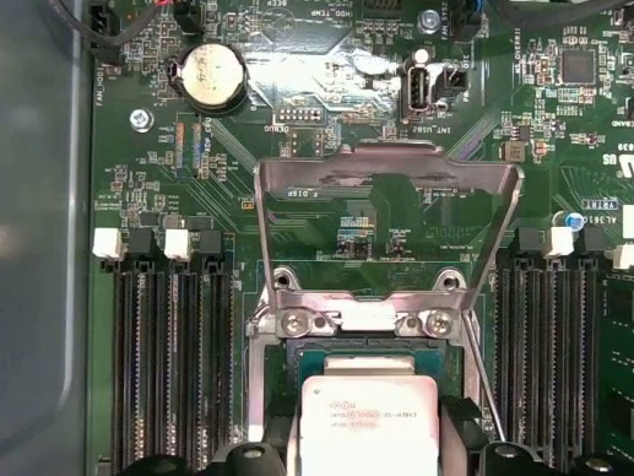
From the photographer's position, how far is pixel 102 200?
16.2 centimetres

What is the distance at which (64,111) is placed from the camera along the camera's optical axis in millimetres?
150

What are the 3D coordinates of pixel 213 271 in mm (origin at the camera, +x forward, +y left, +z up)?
(154, 32, -11)

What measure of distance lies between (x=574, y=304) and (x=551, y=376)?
0.025 m

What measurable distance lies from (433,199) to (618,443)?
9.5 cm

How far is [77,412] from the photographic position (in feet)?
0.521

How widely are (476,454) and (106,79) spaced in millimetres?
156

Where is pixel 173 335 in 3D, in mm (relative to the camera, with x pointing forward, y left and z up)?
(159, 46, -31)

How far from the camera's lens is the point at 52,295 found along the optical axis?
146 millimetres

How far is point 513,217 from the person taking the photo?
0.163 metres

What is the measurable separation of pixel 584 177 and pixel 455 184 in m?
0.045

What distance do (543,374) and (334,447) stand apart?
0.240 ft

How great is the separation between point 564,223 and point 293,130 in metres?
0.097

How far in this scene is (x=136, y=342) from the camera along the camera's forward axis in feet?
0.524

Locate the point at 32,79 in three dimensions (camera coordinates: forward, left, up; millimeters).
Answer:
(133, 77, 43)

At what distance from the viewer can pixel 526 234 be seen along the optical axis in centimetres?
14.4

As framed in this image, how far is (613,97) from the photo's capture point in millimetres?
161

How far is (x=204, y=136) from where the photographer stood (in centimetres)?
16.2
